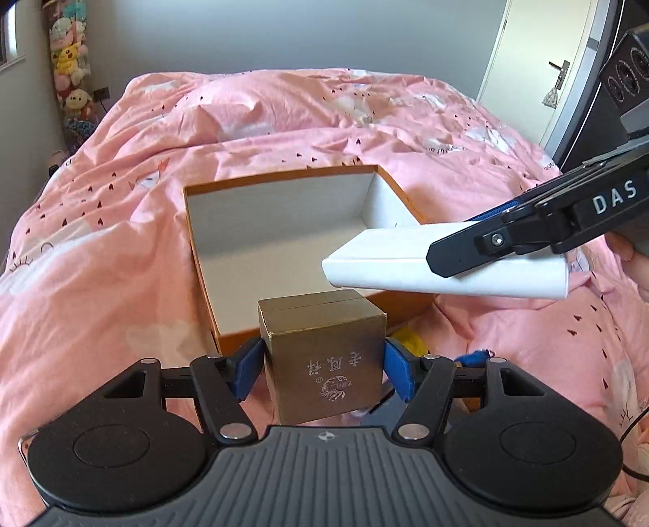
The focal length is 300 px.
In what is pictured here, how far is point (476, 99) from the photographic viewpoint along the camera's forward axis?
2183 millimetres

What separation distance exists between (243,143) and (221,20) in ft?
4.873

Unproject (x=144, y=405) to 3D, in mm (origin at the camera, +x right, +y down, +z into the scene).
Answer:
(-46, 35, 62)

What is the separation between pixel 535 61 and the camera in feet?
4.788

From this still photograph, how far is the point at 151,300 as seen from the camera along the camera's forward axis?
327 millimetres

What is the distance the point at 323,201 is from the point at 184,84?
83.5 centimetres

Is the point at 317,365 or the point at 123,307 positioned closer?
the point at 317,365

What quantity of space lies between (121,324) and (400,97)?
48.32 inches

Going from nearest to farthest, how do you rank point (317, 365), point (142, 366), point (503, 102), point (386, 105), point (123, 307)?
point (142, 366) → point (317, 365) → point (123, 307) → point (386, 105) → point (503, 102)

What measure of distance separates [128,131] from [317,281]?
1.967ft

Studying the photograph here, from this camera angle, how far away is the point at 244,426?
0.062m

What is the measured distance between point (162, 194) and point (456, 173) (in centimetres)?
52.9

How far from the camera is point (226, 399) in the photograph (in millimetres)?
72

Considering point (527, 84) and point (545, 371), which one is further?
point (527, 84)

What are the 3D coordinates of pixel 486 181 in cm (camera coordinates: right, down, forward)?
(32.7, -18.0, 53.6)

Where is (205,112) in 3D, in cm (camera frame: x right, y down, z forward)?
(-28.9, -37.8, 61.7)

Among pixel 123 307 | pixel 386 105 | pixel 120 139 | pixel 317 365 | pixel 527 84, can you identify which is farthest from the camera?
pixel 527 84

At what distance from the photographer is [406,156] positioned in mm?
561

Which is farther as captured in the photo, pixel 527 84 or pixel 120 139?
pixel 527 84

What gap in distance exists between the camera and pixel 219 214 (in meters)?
0.402

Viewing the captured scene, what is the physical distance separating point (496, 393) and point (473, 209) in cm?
46.6

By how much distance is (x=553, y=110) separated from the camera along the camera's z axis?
4.957 ft

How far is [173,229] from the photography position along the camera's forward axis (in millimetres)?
423
